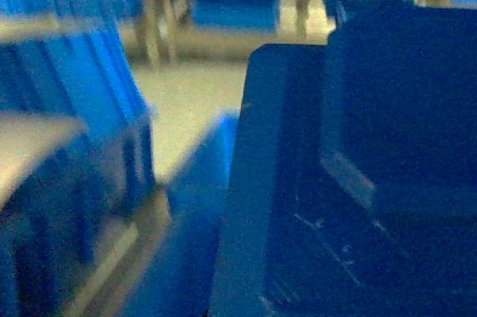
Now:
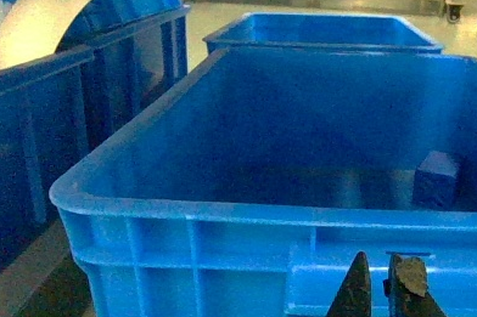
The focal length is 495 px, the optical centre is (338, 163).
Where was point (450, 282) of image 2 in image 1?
out of view
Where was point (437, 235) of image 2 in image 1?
out of view
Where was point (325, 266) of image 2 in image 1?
out of view
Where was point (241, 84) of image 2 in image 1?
[211, 250]
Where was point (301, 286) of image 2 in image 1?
out of view
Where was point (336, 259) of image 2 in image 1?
out of view
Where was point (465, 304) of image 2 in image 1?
out of view
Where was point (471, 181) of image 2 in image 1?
out of view
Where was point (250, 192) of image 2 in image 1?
out of view
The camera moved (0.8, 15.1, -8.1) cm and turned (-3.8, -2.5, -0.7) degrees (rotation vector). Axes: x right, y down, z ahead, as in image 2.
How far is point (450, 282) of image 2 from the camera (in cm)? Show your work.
Same point in image 1: out of view, so can't triangulate
Depth by eye ~ 21.0 cm
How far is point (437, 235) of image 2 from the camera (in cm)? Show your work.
Same point in image 1: out of view, so can't triangulate
Depth by eye ~ 21.5 cm
